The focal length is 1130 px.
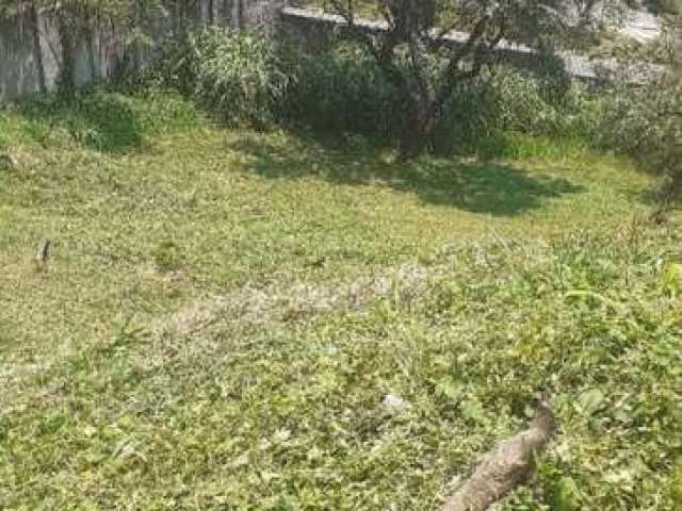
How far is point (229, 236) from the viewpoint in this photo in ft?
40.0

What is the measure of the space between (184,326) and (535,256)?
7.96 feet

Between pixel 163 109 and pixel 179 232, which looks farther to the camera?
pixel 163 109

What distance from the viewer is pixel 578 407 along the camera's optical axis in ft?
16.2

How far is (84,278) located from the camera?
10.8 m

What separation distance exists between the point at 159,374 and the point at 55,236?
547 cm

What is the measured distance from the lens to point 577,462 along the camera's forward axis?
4.57 m

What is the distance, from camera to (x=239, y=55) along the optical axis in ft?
58.3

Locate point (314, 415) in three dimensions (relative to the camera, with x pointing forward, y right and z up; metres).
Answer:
(5.46, -0.13, -0.77)

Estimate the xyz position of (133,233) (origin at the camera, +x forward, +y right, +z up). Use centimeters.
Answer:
(1209, -221, 23)

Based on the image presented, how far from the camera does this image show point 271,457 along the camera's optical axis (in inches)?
207

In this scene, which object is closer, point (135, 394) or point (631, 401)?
point (631, 401)

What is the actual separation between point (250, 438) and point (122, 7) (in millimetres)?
12016

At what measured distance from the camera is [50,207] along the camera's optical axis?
12805mm

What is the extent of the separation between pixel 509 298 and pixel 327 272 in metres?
4.47

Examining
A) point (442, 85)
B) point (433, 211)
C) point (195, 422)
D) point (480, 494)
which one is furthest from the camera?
point (442, 85)

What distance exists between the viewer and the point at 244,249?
11.8 m

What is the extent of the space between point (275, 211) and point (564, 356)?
852 cm

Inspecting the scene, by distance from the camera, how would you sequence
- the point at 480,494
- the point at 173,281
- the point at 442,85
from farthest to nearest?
the point at 442,85 → the point at 173,281 → the point at 480,494

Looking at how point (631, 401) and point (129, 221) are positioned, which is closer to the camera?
point (631, 401)

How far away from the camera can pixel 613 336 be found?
17.6ft

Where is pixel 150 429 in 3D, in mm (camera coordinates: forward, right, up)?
(5871, -986, -903)

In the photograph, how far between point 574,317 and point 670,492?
135cm
